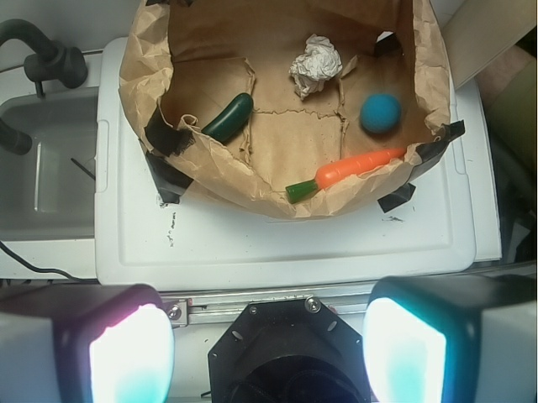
If the blue ball were pushed to the left in the image, would it end up nearer the photo's centre?
(A) no (B) yes
B
Scanning the photo from top to bottom, do you reach the blue ball before the white lid?
(A) yes (B) no
A
Reading the photo as a north-up map, which of the white lid or the crumpled white paper wad would you reach first when walking in from its southern edge?
(A) the crumpled white paper wad (B) the white lid
B
For the blue ball to come late in a sideways sweep across the picture, which side should the sweep start on, right or left?
(A) right (B) left
B
Suppose the plastic pickle gets towed away from the crumpled white paper wad. Which side of the plastic pickle is at the back, right or left?
(A) right (B) left
A
Using only one horizontal arrow key, which one, right or left, walks a crosshair from the plastic pickle onto the crumpled white paper wad?
(A) left (B) right
B
